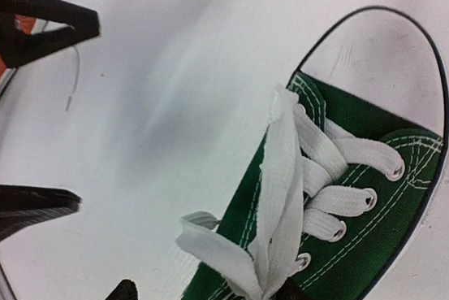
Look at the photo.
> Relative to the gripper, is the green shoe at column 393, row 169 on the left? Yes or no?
no
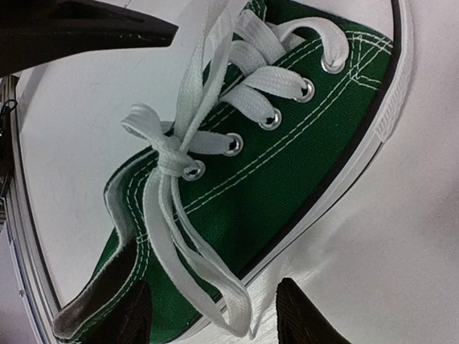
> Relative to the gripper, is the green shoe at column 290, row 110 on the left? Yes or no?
no
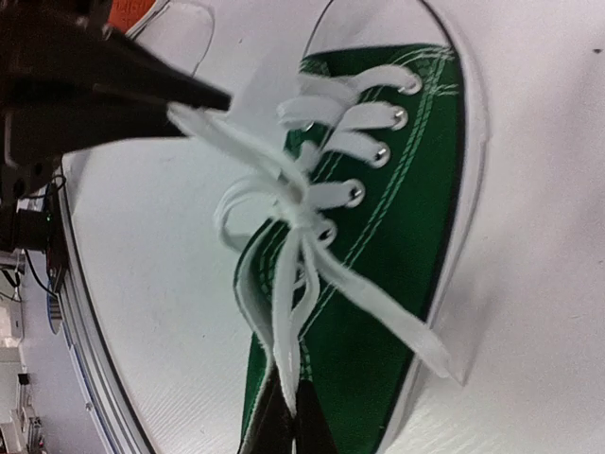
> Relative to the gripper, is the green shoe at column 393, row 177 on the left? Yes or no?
no
